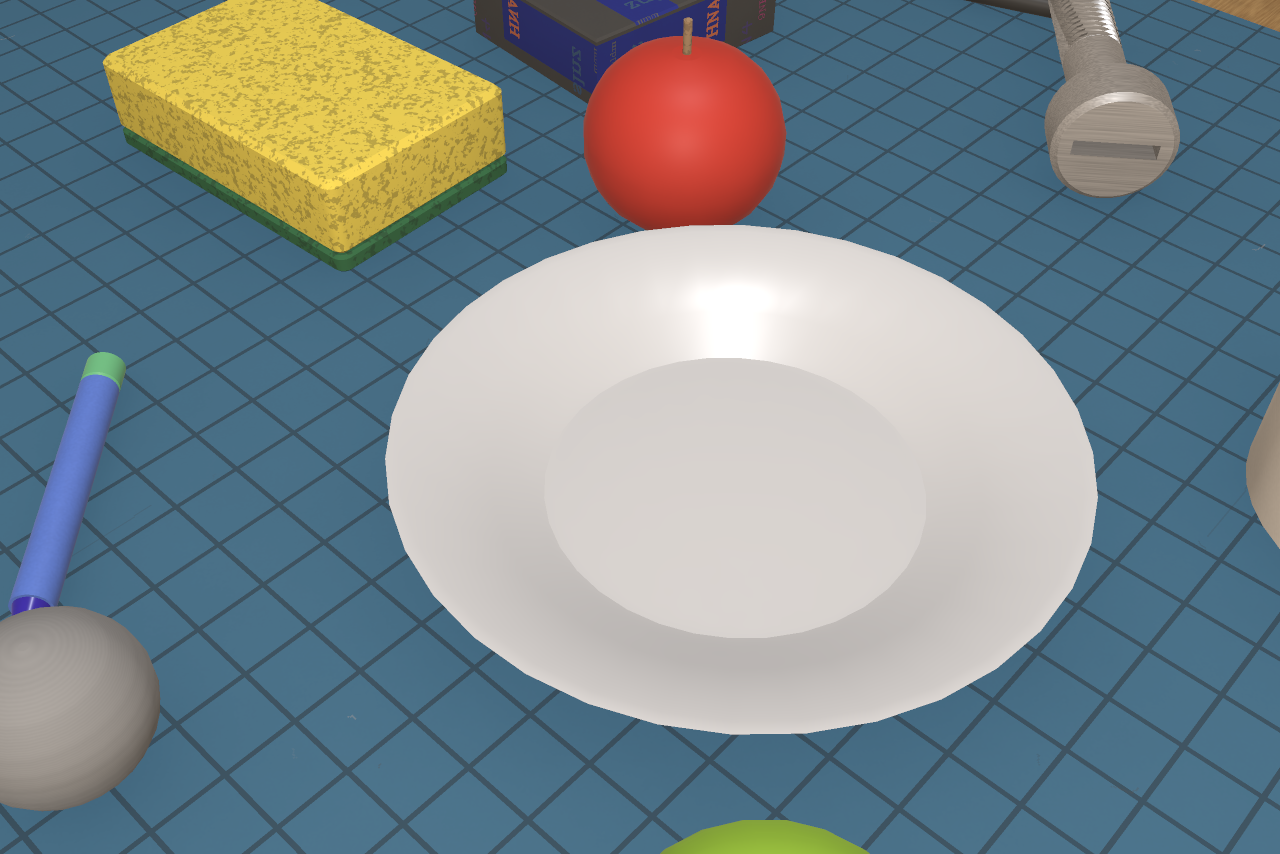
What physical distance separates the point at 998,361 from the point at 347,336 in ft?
0.579

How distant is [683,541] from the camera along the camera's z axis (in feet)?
1.068

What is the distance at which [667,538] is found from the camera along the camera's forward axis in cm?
32.6

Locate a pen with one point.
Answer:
(68, 486)

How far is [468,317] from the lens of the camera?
356 mm

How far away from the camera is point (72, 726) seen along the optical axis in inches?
10.08

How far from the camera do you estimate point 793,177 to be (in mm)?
440

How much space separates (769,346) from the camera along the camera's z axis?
373mm

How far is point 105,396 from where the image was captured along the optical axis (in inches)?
13.92

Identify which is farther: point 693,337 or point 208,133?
point 208,133

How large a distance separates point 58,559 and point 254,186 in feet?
0.457

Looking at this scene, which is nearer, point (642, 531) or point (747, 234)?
point (642, 531)

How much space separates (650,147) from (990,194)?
0.397 ft

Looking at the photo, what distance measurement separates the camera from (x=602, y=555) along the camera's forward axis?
322 mm

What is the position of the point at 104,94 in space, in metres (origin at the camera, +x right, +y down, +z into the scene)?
(-0.185, -0.115, 0.473)

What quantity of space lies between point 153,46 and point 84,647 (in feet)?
0.792

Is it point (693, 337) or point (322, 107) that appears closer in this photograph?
point (693, 337)

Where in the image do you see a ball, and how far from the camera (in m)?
(71, 707), 0.256 m

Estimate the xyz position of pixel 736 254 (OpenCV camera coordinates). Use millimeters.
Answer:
(27, -48, 382)
